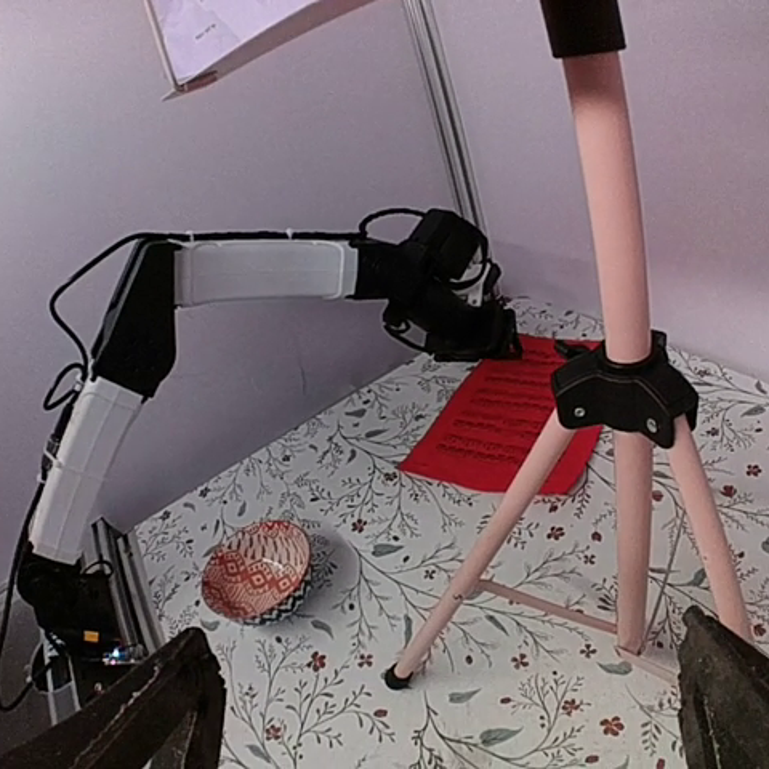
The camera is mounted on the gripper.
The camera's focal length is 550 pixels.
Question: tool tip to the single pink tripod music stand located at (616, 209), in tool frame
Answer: right by 0.058m, up by 0.067m, forward by 0.118m

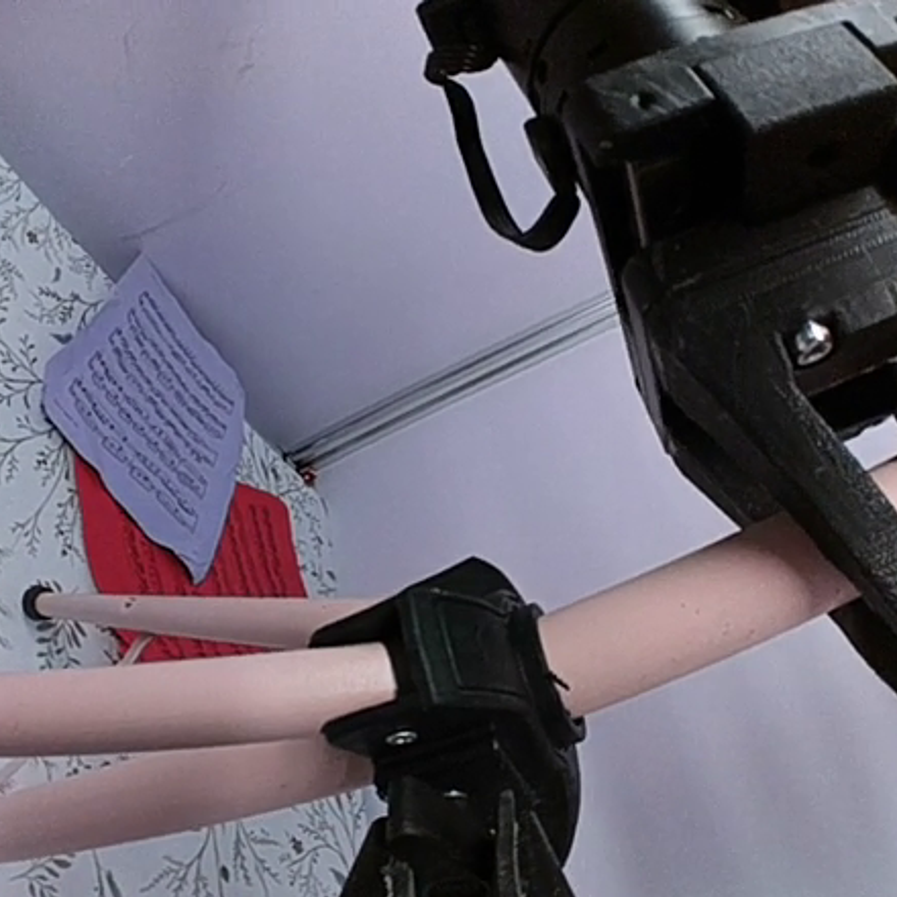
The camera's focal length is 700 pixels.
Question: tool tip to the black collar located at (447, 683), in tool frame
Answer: left by 0.001m, up by 0.025m, forward by 0.007m

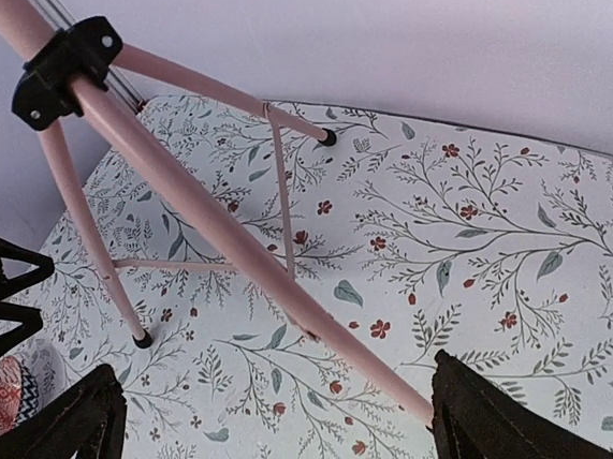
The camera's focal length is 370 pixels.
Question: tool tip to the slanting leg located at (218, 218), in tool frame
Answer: left by 0.022m, up by 0.019m, forward by 0.066m

